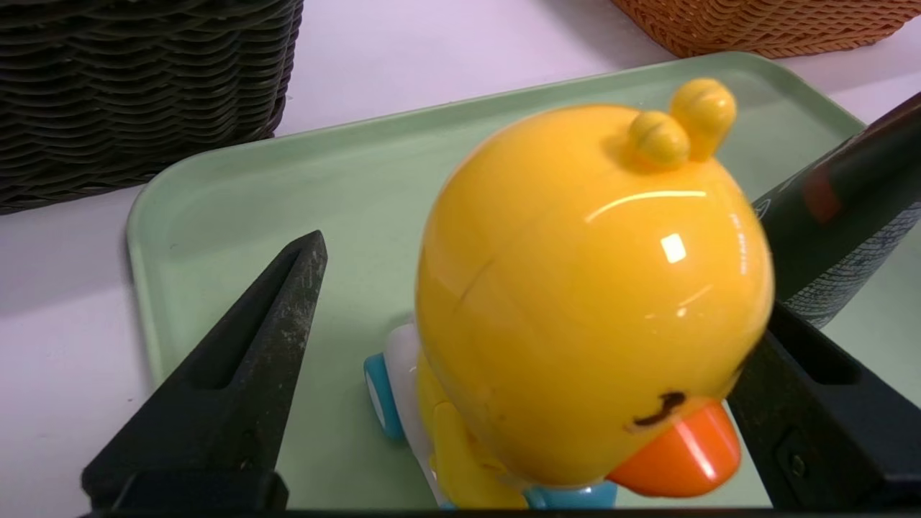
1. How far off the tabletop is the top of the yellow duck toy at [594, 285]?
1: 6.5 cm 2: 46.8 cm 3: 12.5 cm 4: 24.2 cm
3: 12.5 cm
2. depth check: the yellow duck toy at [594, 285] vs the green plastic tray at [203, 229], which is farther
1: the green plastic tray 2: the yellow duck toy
1: the green plastic tray
